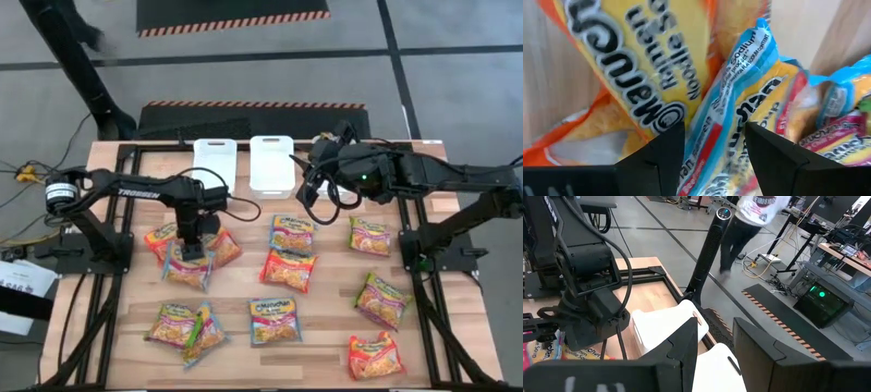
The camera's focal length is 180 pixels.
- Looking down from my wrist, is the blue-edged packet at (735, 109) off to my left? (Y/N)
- N
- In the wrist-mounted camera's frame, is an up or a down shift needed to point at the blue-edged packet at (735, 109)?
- The answer is up.
